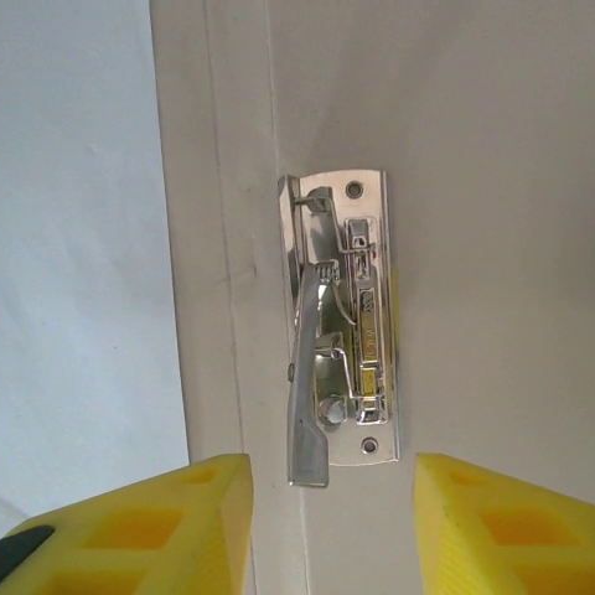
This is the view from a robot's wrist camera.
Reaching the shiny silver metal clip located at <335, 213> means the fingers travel 0.00 metres to the right, 0.03 metres up and 0.09 metres forward.
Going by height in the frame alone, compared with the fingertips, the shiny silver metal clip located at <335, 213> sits higher.
